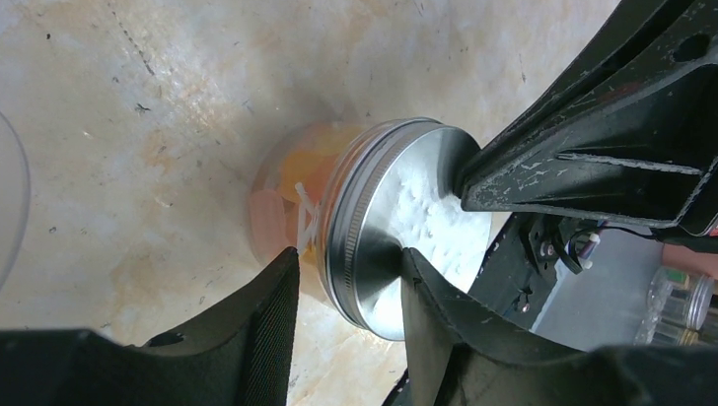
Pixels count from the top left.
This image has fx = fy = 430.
Can you tell how far pixel x=502, y=19 is from the camera (cm)? Answer in JSON.
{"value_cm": 28.4}
Can you tell how far pixel x=480, y=101 is from the camera (cm)? Answer in JSON.
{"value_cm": 28.4}
Can you tell how far pixel x=4, y=110 is from the camera (cm)? Answer in JSON.
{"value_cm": 12.1}
Can you tell how far pixel x=413, y=357 is from the camera (cm)? Answer in JSON.
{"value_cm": 11.0}
Can you tell how far pixel x=664, y=269 is from the camera (cm)? Answer in JSON.
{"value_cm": 70.1}
Can you tell how far pixel x=622, y=255 is from the camera (cm)? Answer in JSON.
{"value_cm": 55.7}
Along the viewing direction, how far away is pixel x=495, y=169 (cm)? Answer in JSON.
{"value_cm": 14.8}
